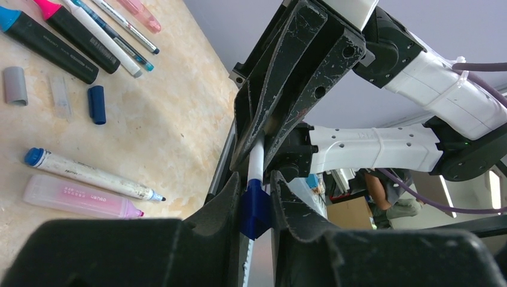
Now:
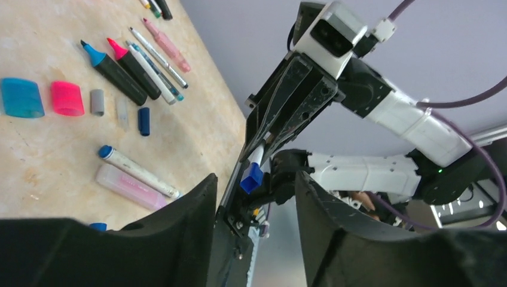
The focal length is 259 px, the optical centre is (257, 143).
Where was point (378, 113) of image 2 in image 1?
[401, 81]
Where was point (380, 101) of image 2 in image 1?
[406, 66]
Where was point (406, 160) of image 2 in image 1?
[425, 131]
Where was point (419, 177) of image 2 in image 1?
[441, 152]
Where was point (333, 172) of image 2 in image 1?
[339, 150]
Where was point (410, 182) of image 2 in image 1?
[430, 157]
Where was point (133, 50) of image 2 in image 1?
[71, 5]
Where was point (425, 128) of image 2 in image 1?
[458, 95]
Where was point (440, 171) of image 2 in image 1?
[466, 143]
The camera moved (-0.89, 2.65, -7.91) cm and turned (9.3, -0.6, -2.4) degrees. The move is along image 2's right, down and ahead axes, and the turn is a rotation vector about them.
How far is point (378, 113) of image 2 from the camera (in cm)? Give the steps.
In image 1: (401, 81)
Lens distortion: small
With the camera's turn undone = (401, 81) rotated by (-9.3, 0.6, 2.4) degrees = (403, 130)
Parallax in x = 403 - 378 = 25 px
Pixels from centre = 403 - 257 = 146 px
Depth = (focal length * move right - pixels from centre * move ahead) / parallax = (259 * (-0.89) - 146 * (-7.91)) / 25 = (-230.51 - (-1154.86)) / 25 = 924.35 / 25 = 37.0 cm
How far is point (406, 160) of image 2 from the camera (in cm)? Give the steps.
In image 1: (425, 131)
Lens distortion: small
With the camera's turn undone = (425, 131) rotated by (-9.3, 0.6, 2.4) degrees = (430, 180)
Parallax in x = 430 - 406 = 24 px
Pixels from centre = 430 - 257 = 173 px
Depth = (focal length * move right - pixels from centre * move ahead) / parallax = (259 * (-0.89) - 173 * (-7.91)) / 24 = (-230.51 - (-1368.43)) / 24 = 1137.92 / 24 = 47.4 cm
